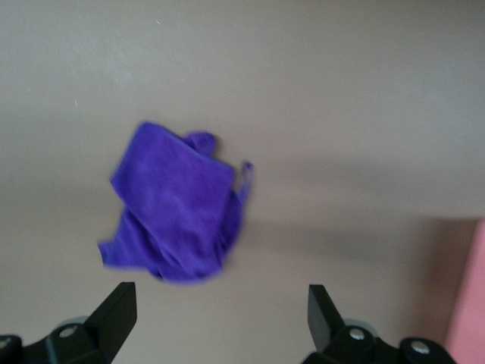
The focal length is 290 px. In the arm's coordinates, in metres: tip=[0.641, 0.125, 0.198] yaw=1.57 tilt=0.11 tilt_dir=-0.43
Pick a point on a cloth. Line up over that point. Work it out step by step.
Cloth: pixel (180, 220)
Going straight down, the gripper lands at: (241, 197)
Error right in the picture ≈ -0.073 m
Error up in the picture ≈ -0.025 m
Picture right, in the arm's axes = (cos(yaw), sin(yaw)) = (cos(1.57), sin(1.57)) = (0.001, 1.000)
Picture up, in the arm's axes = (-sin(yaw), cos(yaw)) = (-1.000, 0.001)
Move = error right · picture right + error up · picture up = -0.073 · (0.001, 1.000) + (-0.025) · (-1.000, 0.001) = (0.025, -0.073) m
New position = tip + move = (0.641, 0.125) + (0.025, -0.073) = (0.666, 0.052) m
Distance to move = √(0.025² + (-0.073)²) = 0.077 m
Lined up already (within 0.02 m)? 0.077 ≥ 0.02, so no
